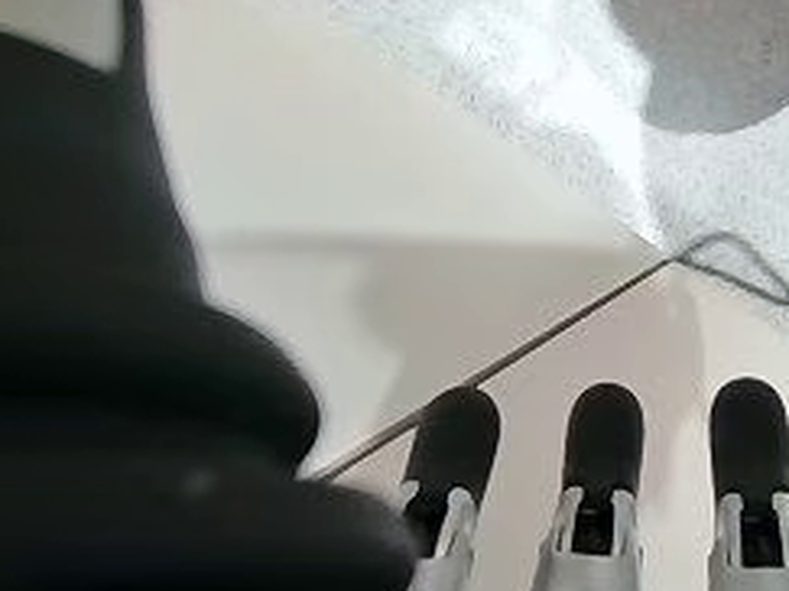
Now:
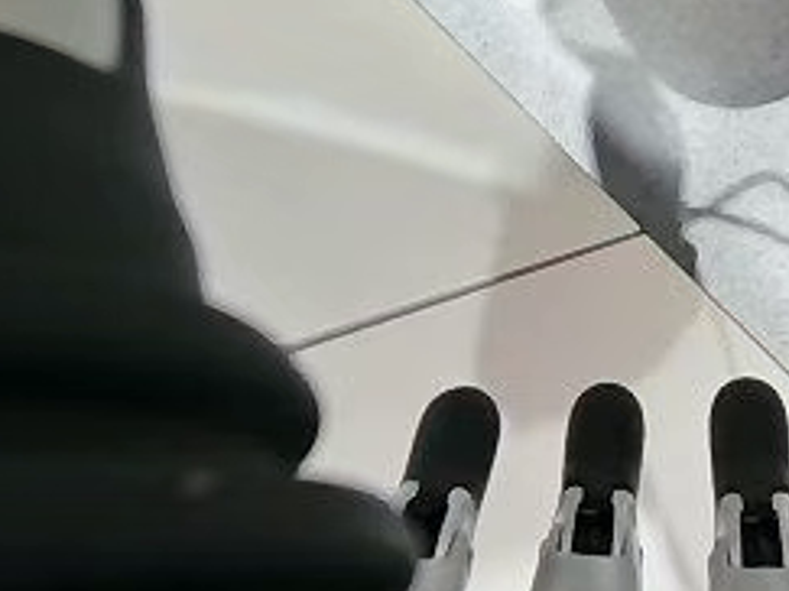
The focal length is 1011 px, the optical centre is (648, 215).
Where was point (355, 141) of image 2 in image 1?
[385, 218]
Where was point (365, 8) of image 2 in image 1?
[356, 81]
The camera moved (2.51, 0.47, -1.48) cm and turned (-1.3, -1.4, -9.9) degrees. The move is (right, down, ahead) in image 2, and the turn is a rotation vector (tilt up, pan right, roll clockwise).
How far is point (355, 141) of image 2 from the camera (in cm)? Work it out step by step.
Match in image 1: (385, 218)
Lens distortion: small
Without the rotation = (385, 218) rotated by (1.3, 1.4, 9.9) degrees = (416, 152)
Parallax in x = 416 - 355 = 61 px
Pixels from centre = 416 - 648 = -232 px
Depth = (focal length × move right - pixels from centre × move ahead) / parallax = (1011 × 2.51 - (-232) × (-1.48)) / 61 = (2537.61 - 343.36) / 61 = 2194.25 / 61 = 36.0 cm
